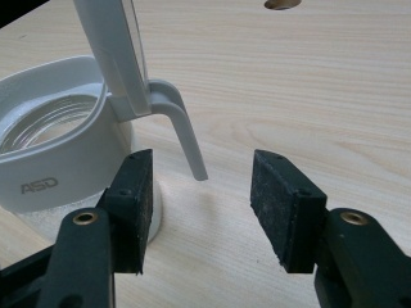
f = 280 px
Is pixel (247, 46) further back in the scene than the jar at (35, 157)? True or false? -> true
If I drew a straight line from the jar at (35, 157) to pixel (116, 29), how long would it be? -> The distance is about 5.8 cm.
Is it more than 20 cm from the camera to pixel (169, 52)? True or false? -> true
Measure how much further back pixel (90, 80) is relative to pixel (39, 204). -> Pixel (90, 80) is farther by 3.8 cm.
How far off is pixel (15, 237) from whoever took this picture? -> Pixel (15, 237) sits about 19.9 cm away.
